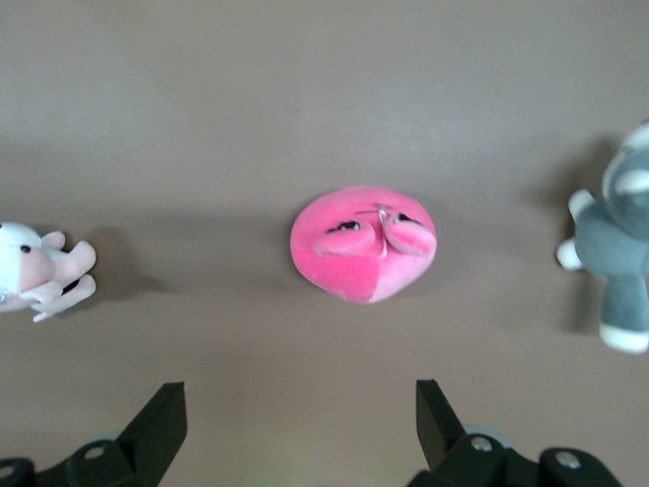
(1) Which horizontal direction in the camera image points from the pink toy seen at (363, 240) toward the husky plush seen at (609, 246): right or left?
Solution: Right.
(2) To pass between the husky plush and the pink toy without going around either, which side of the pink toy should the fingers skim past, left or right?
Solution: Right.
